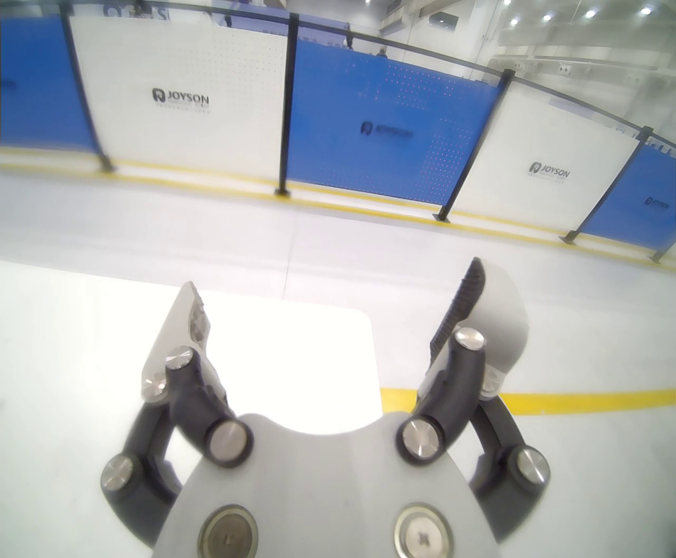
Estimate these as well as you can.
The spot at pixel (x=170, y=75) further away than the spot at pixel (x=99, y=266)?
Yes
The spot at pixel (x=522, y=131) and the spot at pixel (x=565, y=229): which of them is farther from the lens?
The spot at pixel (x=565, y=229)
Find the depth of the spot at pixel (x=279, y=169). Answer in metres.
Roughly 2.02 metres
whats closer to the camera the spot at pixel (x=265, y=107) or the spot at pixel (x=321, y=185)
The spot at pixel (x=265, y=107)
need distance the spot at pixel (x=522, y=131) to the spot at pixel (x=279, y=169)
Answer in metres.
Roughly 1.89 metres
